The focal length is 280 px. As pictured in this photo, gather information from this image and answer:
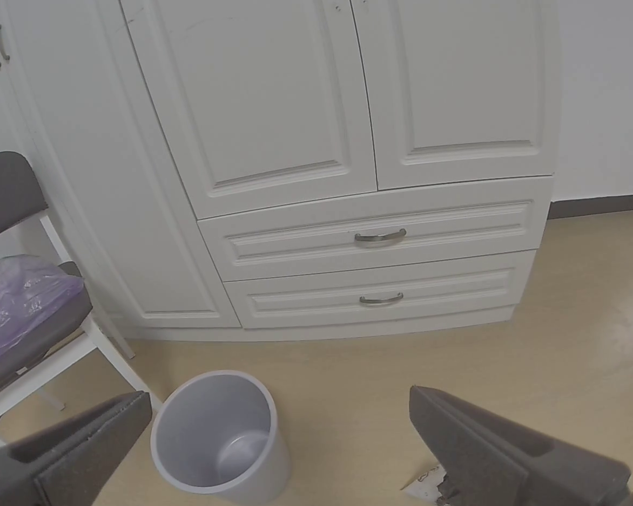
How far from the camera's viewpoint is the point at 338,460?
52.4 cm

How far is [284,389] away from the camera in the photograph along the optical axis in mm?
695

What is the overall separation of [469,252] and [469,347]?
0.943 ft

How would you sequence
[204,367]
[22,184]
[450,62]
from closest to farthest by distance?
[450,62] → [22,184] → [204,367]

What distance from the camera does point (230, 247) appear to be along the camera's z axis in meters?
0.634

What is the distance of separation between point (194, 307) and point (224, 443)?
0.386 metres

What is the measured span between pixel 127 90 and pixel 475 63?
65.6 centimetres

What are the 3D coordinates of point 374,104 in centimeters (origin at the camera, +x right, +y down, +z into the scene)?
(10.7, -26.0, 46.0)

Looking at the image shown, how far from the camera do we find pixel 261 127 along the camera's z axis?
1.590 feet

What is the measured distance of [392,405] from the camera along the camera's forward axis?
2.027ft

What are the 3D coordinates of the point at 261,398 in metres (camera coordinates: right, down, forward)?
(-0.094, 0.266, 0.465)

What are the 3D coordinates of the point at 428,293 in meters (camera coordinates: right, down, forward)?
(0.285, 0.101, 0.691)

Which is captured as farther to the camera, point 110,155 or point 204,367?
point 204,367

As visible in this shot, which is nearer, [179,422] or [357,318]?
[179,422]

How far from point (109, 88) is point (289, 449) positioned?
2.880 feet

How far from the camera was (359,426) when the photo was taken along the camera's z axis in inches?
23.06

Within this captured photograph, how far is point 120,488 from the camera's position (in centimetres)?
45.0

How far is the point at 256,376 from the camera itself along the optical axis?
73.8 centimetres

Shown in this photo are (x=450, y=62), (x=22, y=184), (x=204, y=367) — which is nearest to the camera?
(x=450, y=62)

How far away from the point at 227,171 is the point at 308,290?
346mm

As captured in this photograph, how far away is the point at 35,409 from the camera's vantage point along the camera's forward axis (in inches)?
24.28

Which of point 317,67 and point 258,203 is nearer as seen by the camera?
point 317,67

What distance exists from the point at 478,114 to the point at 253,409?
726 millimetres
